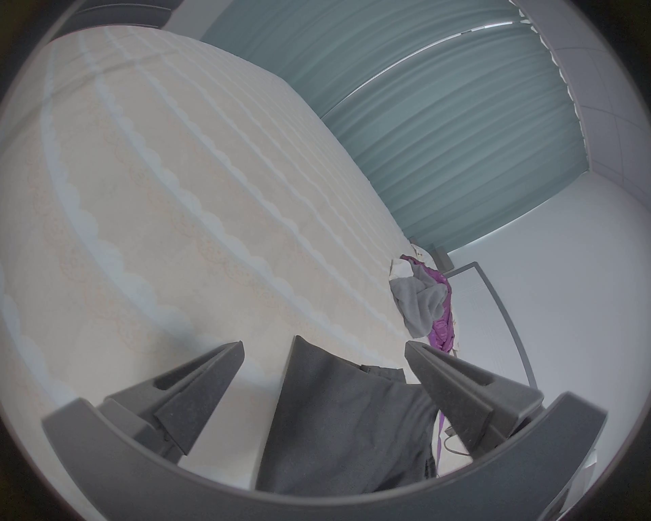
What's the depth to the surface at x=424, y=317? 14.8 inches
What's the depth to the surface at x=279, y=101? 17.5 inches
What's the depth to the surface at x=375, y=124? 43.8 inches
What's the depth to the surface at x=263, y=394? 4.0 inches
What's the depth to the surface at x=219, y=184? 5.9 inches
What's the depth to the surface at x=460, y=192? 48.5 inches
